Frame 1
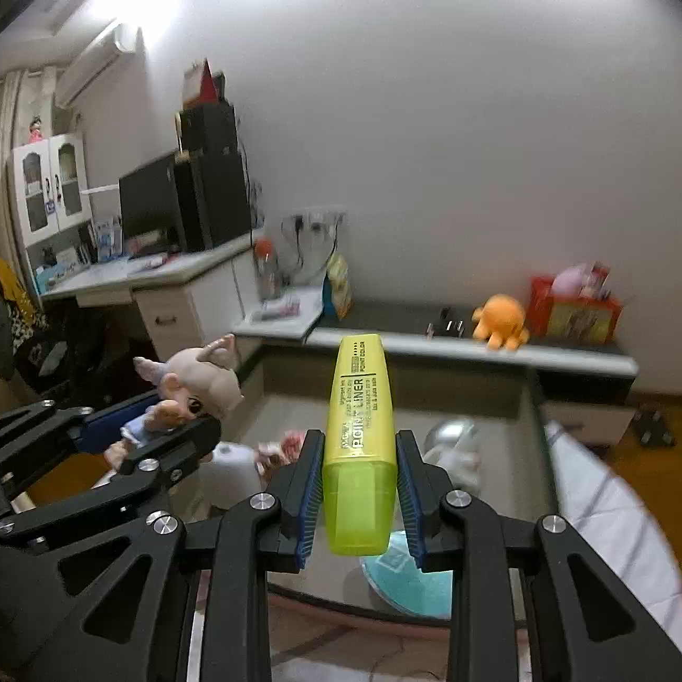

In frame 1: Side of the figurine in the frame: right.
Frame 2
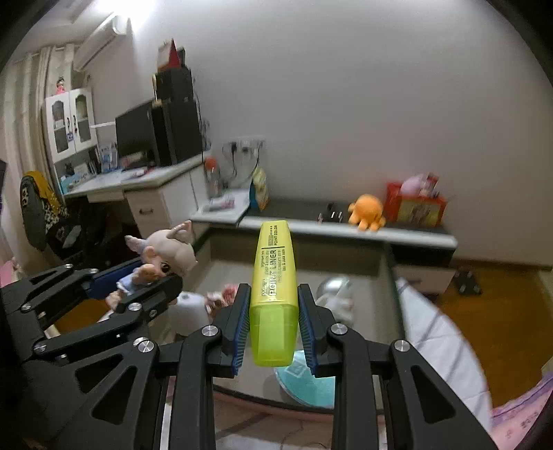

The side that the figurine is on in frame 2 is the right.
